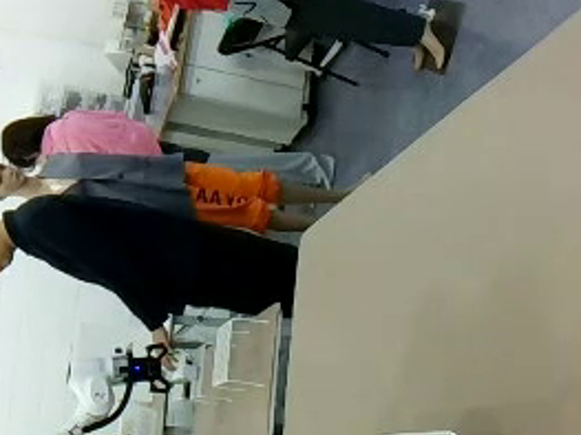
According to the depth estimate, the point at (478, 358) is 2.3 ft from the camera.
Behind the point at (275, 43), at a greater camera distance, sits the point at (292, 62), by 2.2 ft.
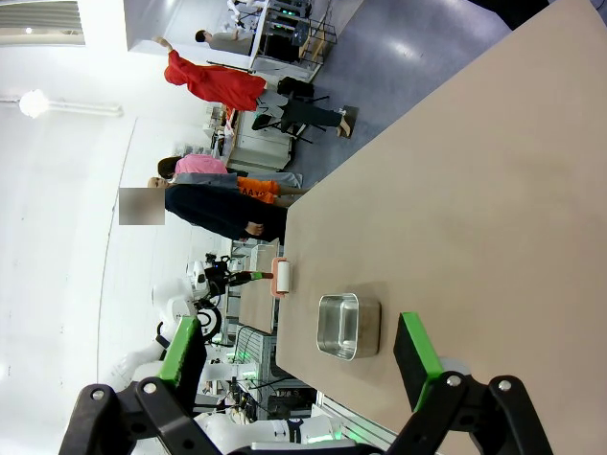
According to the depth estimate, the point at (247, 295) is 8.7 ft from the camera.
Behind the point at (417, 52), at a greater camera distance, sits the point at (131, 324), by 6.6 ft.
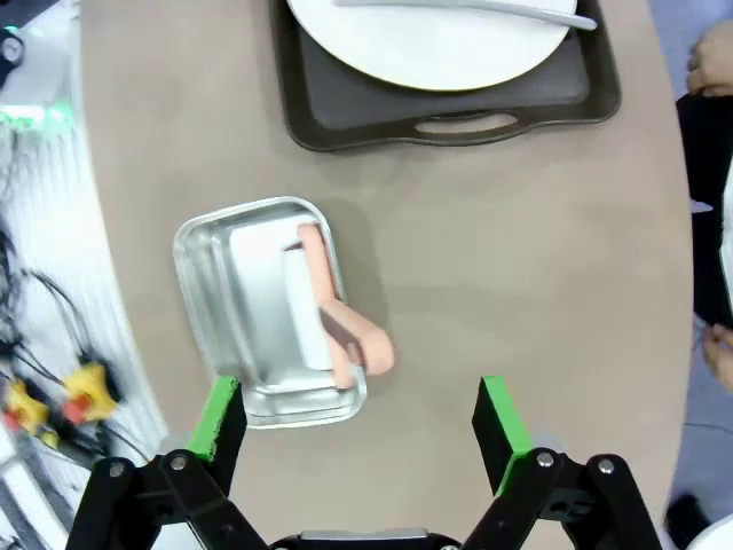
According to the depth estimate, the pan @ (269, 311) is 1.2 ft from the camera.
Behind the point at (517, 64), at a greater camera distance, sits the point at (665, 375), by 0.2 ft.
